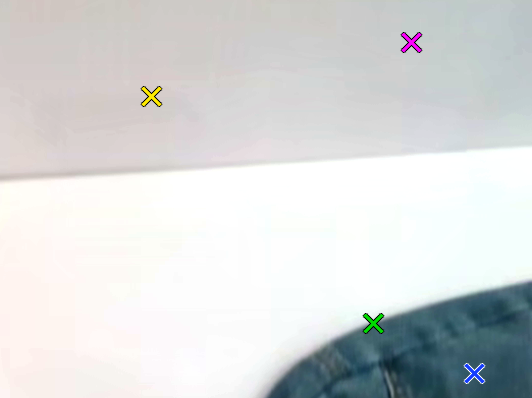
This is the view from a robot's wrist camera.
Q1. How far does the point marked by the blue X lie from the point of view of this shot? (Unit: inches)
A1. 14.4 in

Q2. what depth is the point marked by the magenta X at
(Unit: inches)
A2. 16.1 in

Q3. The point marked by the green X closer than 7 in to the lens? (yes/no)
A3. no

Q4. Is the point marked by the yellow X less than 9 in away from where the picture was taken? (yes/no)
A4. no

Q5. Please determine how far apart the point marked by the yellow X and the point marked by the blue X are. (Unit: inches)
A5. 10.2 in

